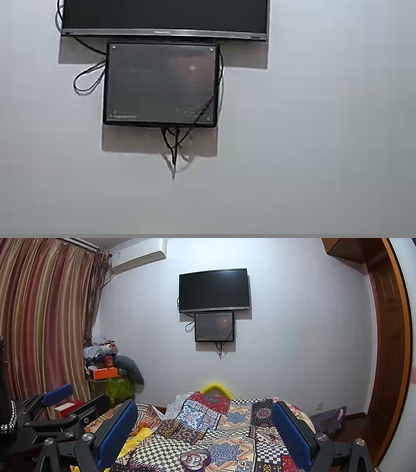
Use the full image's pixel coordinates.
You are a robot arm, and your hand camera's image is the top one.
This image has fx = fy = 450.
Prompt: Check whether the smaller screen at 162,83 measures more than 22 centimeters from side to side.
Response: Yes.

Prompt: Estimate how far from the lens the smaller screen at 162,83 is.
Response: Roughly 151 centimeters from the viewpoint.

